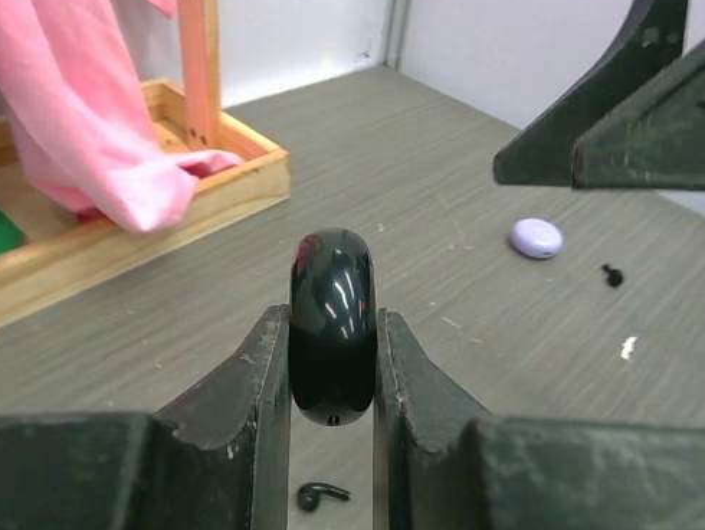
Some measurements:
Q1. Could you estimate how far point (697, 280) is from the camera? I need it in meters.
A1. ~0.561 m

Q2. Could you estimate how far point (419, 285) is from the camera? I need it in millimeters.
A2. ~507 mm

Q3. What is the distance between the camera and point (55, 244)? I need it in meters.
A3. ~0.418 m

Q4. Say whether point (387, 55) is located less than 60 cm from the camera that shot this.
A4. nope

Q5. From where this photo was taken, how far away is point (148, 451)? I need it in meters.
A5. ~0.041 m

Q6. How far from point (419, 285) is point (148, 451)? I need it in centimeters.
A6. ~47.2 cm

